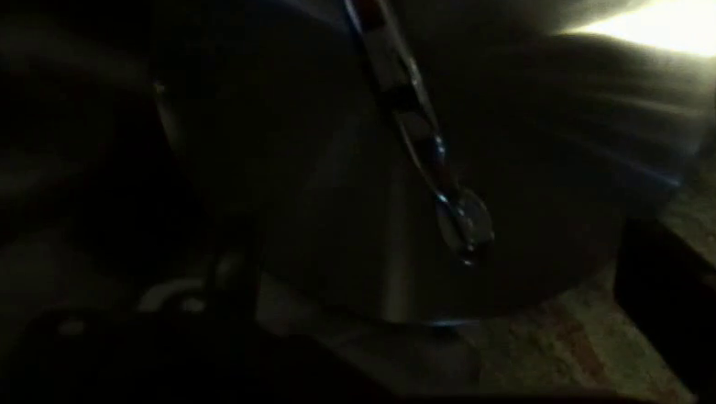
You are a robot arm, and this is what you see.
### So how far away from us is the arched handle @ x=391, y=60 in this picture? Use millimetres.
194

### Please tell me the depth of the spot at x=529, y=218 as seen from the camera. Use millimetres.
223

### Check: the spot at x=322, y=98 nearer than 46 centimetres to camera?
Yes.

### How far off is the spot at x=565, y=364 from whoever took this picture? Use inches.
22.8

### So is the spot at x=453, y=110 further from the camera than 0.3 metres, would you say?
No.

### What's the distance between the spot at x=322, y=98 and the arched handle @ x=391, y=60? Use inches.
1.4

